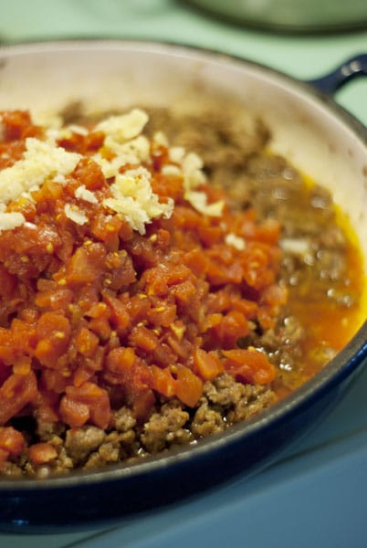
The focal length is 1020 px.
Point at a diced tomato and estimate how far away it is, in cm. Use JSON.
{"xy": [187, 385], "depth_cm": 41.2}
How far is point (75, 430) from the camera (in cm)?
39.8
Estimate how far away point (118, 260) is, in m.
0.413
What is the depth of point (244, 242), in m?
0.493
